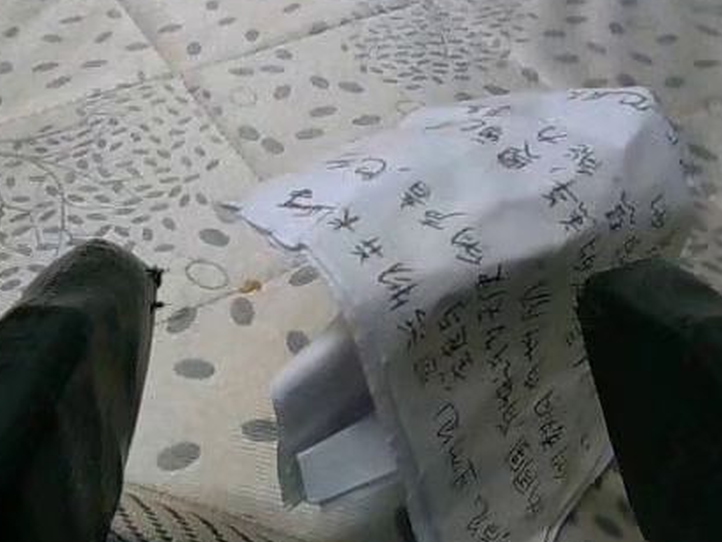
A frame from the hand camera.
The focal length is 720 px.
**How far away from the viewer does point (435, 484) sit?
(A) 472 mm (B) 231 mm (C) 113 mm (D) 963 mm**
C

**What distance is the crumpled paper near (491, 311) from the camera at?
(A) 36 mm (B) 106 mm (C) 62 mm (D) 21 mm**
B

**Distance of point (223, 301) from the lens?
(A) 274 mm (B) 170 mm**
B

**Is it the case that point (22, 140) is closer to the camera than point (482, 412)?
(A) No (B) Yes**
A

